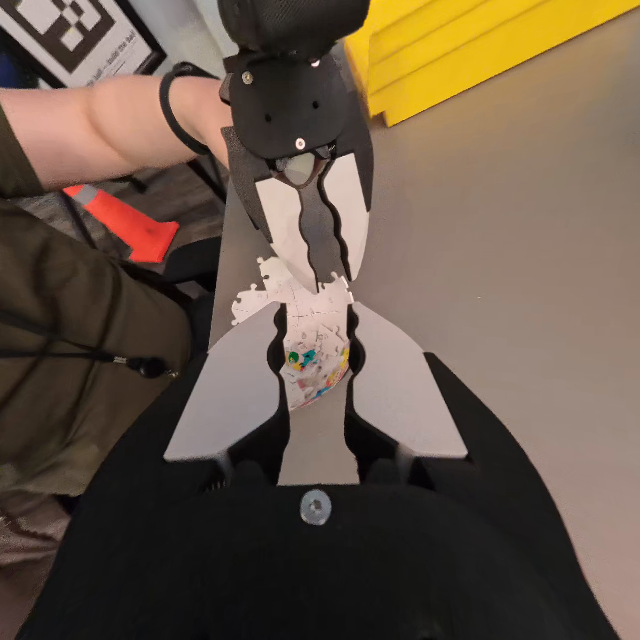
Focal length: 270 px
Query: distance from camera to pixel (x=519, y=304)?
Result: The depth is 21.6 centimetres.
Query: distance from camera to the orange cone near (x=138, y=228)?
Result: The depth is 160.1 centimetres.
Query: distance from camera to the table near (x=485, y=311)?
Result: The depth is 22.4 centimetres.
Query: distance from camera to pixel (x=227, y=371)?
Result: The depth is 8.6 centimetres.
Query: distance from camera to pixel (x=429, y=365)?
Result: The depth is 8.9 centimetres.
